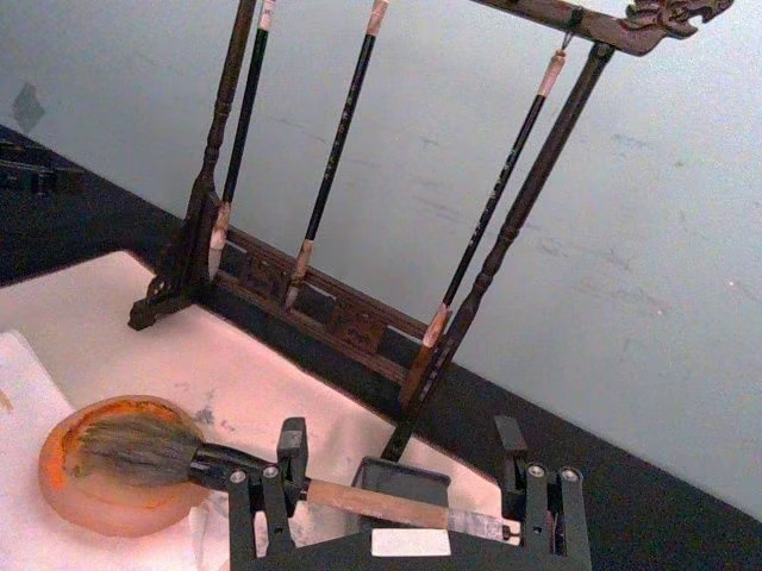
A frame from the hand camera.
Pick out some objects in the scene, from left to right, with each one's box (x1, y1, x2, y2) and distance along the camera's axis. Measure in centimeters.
orange paint bowl: [38, 395, 208, 537], 26.3 cm
large calligraphy brush: [77, 413, 505, 540], 27.6 cm

